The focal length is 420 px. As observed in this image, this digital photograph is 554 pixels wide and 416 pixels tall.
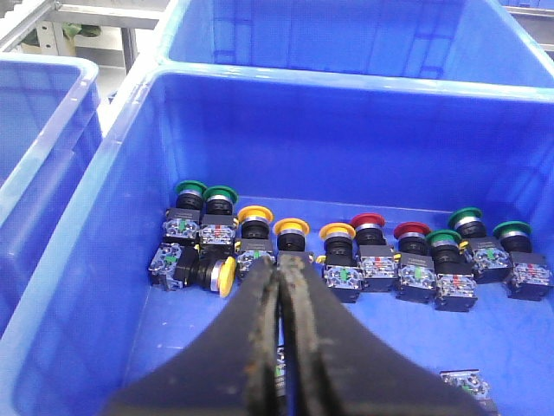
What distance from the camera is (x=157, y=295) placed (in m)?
0.402

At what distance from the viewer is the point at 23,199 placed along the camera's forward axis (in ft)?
0.921

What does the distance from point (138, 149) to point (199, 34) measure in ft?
0.974

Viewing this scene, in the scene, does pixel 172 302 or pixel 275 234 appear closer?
pixel 172 302

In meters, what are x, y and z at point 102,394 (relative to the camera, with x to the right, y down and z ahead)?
(-0.124, 0.146, 0.304)

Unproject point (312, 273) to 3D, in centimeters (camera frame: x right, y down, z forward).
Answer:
(0.9, 2.1, 10.3)

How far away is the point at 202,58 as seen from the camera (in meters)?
0.623

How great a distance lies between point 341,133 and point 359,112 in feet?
0.100

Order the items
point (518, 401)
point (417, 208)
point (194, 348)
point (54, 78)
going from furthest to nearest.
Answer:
1. point (417, 208)
2. point (54, 78)
3. point (518, 401)
4. point (194, 348)

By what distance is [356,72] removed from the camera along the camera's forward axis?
739 millimetres

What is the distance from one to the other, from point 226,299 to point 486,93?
12.51 inches

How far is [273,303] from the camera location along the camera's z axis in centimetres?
10.1

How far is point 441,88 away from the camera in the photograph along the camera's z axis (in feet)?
1.346

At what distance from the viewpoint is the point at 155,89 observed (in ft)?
1.267

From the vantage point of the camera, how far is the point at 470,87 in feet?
1.360

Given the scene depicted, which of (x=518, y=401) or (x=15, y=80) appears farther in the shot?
(x=15, y=80)

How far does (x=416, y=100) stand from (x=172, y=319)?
1.006ft

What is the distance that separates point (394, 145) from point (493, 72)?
0.732 ft

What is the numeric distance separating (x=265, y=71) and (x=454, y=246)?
0.260 m

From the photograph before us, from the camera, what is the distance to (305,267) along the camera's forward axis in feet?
0.354

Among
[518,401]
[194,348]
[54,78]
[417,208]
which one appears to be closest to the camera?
[194,348]

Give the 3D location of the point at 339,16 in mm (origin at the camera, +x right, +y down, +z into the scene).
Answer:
(99, -274, 678)

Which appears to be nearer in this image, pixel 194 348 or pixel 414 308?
pixel 194 348
